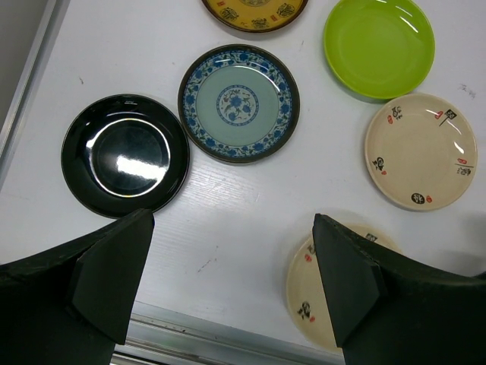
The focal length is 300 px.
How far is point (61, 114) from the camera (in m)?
0.37
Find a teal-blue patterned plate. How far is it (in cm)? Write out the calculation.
Pixel: (240, 104)
Edges: (178, 103), (299, 103)
Apparent size = 299 - 178 = 121 px
True size ≈ 15.0 cm
Distance from the camera = focal length · true size / apparent size = 300 · 15.0 / 121 = 37.2 cm
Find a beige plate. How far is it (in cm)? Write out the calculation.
Pixel: (421, 151)
Edges: (395, 100), (447, 204)
Apparent size = √((447 - 395)² + (204 - 100)²) = 116 px
True size ≈ 15.3 cm
Distance from the camera = focal length · true size / apparent size = 300 · 15.3 / 116 = 39.6 cm
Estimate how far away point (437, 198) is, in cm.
38.8
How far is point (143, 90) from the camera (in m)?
0.38
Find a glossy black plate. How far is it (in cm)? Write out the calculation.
Pixel: (125, 156)
Edges: (62, 166), (188, 143)
Apparent size = √((188 - 62)² + (166 - 143)²) = 128 px
True size ≈ 14.8 cm
Distance from the camera = focal length · true size / apparent size = 300 · 14.8 / 128 = 34.7 cm
